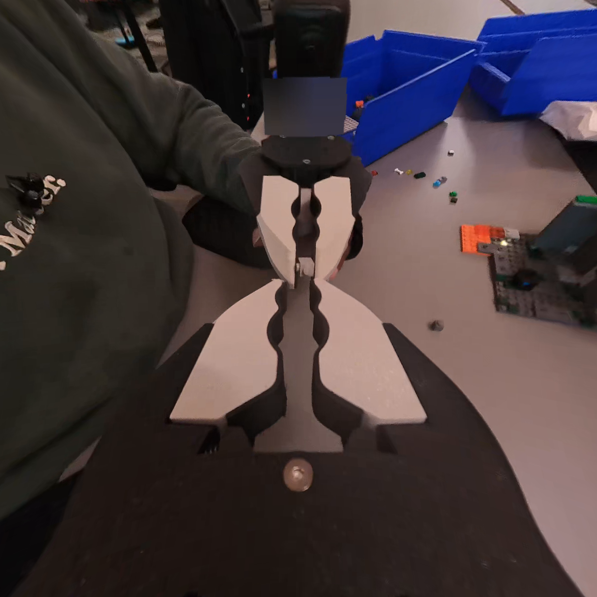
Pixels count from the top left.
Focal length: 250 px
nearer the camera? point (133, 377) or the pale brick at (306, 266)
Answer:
the pale brick at (306, 266)
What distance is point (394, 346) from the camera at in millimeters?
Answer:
85 mm
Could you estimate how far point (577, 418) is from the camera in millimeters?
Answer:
210 mm
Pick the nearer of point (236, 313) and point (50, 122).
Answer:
point (236, 313)
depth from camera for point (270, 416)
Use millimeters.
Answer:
73 mm
